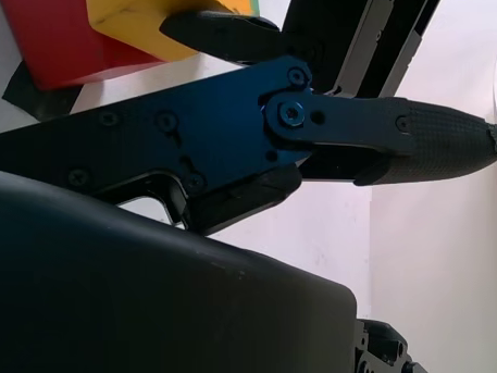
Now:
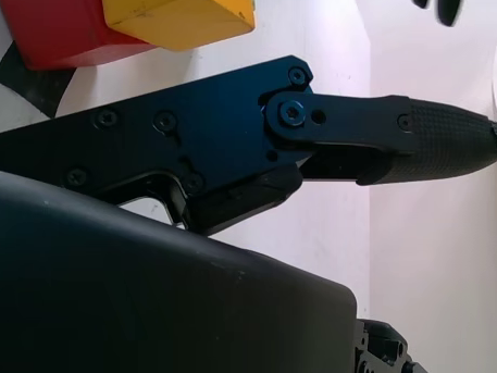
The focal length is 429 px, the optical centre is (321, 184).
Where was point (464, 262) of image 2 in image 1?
[464, 267]
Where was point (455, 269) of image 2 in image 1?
[454, 274]
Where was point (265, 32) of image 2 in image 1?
hidden
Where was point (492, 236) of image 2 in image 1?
[492, 242]
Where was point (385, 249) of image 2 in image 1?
[386, 253]
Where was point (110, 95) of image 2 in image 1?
hidden
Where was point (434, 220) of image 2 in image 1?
[434, 225]
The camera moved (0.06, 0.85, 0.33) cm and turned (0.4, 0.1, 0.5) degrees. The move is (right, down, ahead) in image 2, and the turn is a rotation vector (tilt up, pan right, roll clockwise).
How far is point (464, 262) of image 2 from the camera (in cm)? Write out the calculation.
Same point in image 1: (464, 267)
Lens distortion: small
With the camera's turn undone = (464, 267) rotated by (-0.4, -0.1, -0.5) degrees = (464, 269)
Disparity in y = 269 - 262 = 7 px, too small to triangulate
Depth by eye ≈ 48.8 cm
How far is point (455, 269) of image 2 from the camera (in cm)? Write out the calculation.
Same point in image 1: (454, 274)
Lens distortion: small
With the camera's turn undone = (454, 274) rotated by (-0.4, -0.1, -0.5) degrees = (454, 276)
Disparity in y = 276 - 269 = 7 px, too small to triangulate
Depth by eye ≈ 49.0 cm
